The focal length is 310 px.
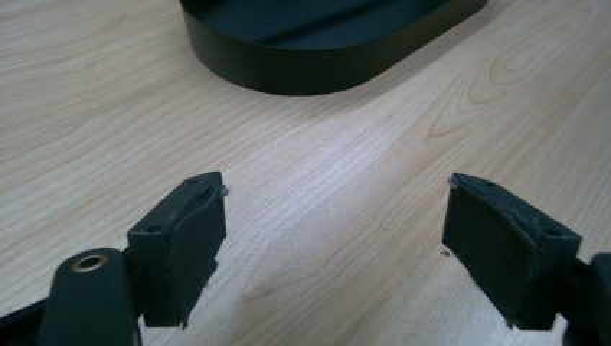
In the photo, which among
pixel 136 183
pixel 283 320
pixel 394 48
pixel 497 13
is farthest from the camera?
pixel 497 13

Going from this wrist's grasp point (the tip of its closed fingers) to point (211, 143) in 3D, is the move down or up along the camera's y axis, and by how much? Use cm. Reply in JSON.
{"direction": "up", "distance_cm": 2.3}

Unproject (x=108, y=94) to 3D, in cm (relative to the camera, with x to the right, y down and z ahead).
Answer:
(-11.5, -4.6, 18.2)

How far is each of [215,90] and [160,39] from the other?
0.224ft

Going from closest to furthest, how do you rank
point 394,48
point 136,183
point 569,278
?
point 569,278 → point 136,183 → point 394,48

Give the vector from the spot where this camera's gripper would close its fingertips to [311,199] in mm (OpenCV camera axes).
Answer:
(-7, 5, 35)

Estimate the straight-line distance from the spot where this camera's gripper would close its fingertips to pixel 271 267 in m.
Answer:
0.042

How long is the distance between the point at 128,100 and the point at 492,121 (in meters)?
0.214

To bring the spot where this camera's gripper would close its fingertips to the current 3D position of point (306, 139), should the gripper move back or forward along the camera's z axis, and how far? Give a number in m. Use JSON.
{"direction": "forward", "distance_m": 0.057}

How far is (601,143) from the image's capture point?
18.0cm

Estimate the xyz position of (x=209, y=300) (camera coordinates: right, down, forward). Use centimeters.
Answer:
(-3.7, 4.9, 11.9)

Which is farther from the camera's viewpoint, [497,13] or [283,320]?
[497,13]

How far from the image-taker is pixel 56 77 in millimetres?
188

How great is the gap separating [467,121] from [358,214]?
96 mm

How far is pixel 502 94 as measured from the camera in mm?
202

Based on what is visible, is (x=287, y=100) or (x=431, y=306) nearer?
(x=431, y=306)

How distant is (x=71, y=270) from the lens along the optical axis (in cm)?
6.0

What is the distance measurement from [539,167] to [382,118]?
0.087m

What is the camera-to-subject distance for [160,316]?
70 millimetres

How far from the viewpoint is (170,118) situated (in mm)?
173

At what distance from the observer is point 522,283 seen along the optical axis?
67 mm

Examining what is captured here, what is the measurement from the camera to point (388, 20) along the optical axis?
0.245 m

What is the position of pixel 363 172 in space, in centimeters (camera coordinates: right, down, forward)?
(2.9, -0.1, 15.9)

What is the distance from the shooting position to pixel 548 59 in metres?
0.228

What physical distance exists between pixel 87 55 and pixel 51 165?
0.091 metres

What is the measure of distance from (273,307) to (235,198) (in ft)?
0.171

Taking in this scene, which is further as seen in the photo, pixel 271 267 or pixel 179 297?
pixel 271 267
